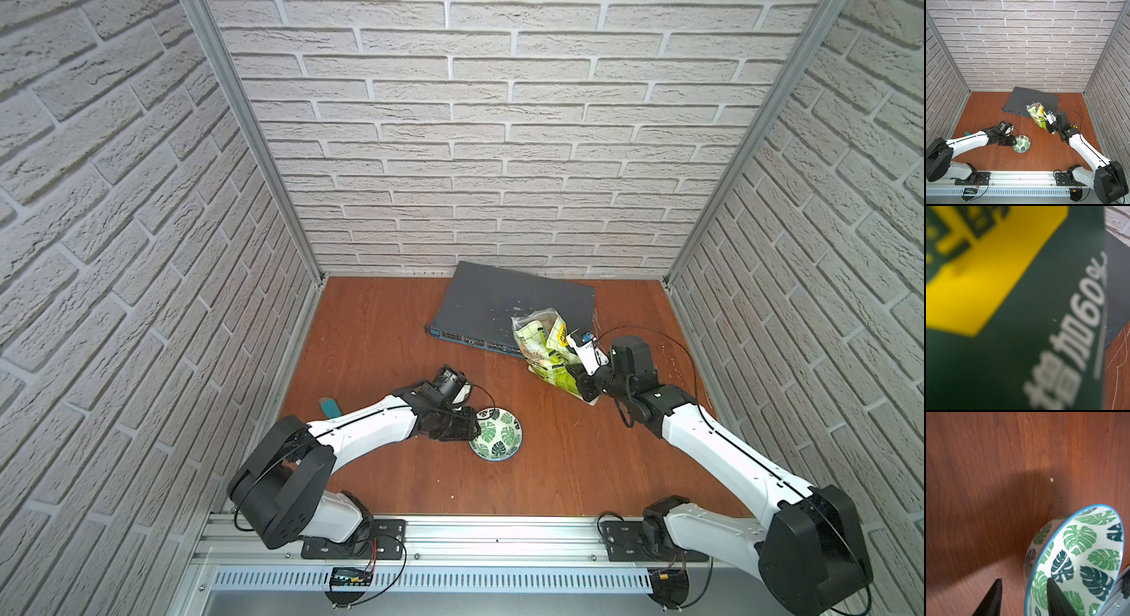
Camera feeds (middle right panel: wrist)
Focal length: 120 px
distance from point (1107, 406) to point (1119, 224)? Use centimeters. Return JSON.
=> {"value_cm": 45.5}
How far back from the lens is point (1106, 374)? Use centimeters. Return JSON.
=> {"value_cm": 22.3}
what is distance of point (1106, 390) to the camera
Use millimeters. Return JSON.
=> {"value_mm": 213}
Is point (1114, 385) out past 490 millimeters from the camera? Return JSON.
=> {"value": false}
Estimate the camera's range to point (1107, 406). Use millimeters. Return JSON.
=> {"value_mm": 204}
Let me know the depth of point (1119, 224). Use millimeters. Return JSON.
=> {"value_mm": 359}
